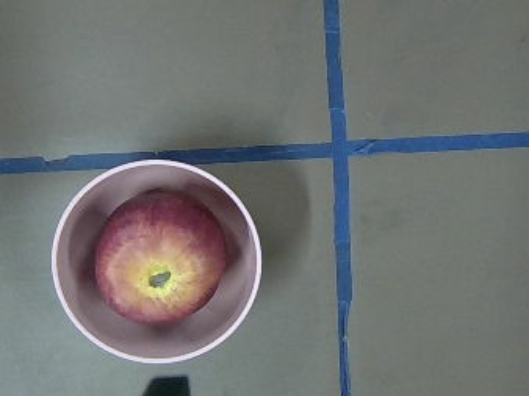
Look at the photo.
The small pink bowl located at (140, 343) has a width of 0.121 metres.
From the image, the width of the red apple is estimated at 0.074 metres.
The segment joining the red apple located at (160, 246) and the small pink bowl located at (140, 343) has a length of 0.067 metres.
